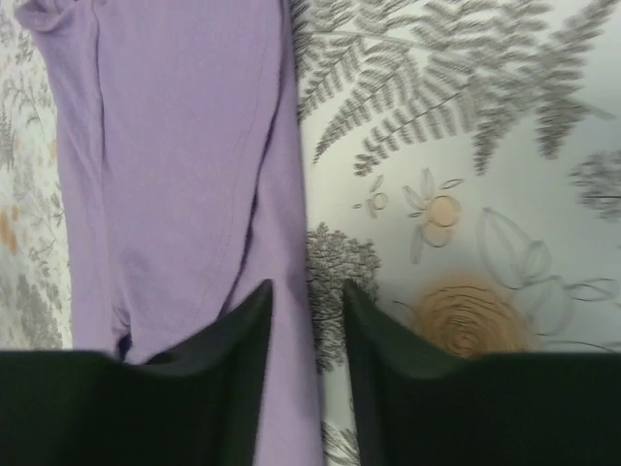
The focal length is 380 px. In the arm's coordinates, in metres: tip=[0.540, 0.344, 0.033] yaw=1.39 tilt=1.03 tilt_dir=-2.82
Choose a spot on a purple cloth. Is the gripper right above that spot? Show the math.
Purple cloth: pixel (176, 94)
Where the gripper would land: (328, 282)
Offset right in the picture ≈ -0.107 m
Offset up in the picture ≈ 0.101 m
Picture right, in the arm's axes = (cos(yaw), sin(yaw)) = (cos(1.39), sin(1.39)) = (0.180, 0.984)
Picture up, in the arm's axes = (-sin(yaw), cos(yaw)) = (-0.984, 0.180)
Move = offset right * picture right + offset up * picture up = -0.107 * (0.180, 0.984) + 0.101 * (-0.984, 0.180) = (-0.119, -0.087) m
Target = tip + move = (0.540, 0.344) + (-0.119, -0.087) = (0.421, 0.257) m
Distance to move = sqrt((-0.119)^2 + (-0.087)^2) = 0.147 m
Lined up (within 0.02 m)? 0.147 >= 0.02, so no
